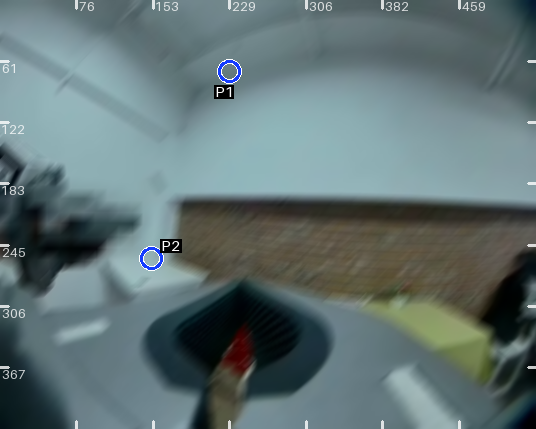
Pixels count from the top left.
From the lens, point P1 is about 1.5 metres away.
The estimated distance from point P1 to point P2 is 2.4 metres.
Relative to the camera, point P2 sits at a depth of 1.2 metres.
